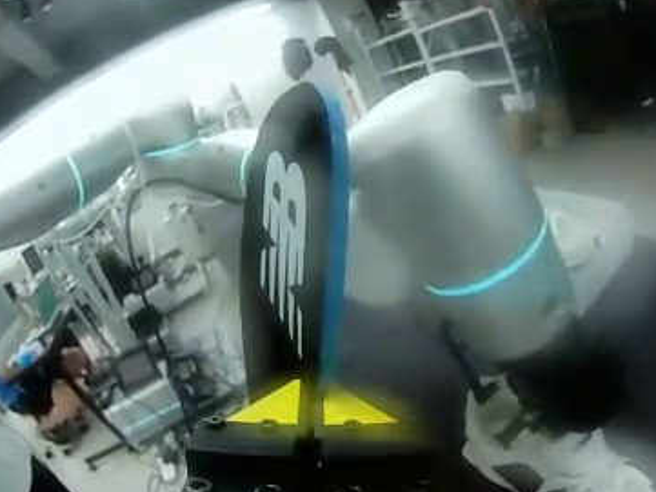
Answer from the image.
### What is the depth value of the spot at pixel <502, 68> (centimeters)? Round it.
Roughly 319cm.

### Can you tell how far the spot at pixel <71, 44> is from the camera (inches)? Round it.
Roughly 130in.

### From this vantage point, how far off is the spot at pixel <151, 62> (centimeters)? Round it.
Roughly 374cm.

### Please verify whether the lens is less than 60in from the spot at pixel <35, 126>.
No.

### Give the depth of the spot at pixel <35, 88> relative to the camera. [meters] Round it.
Roughly 3.28m.

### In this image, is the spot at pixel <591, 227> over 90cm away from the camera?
No.

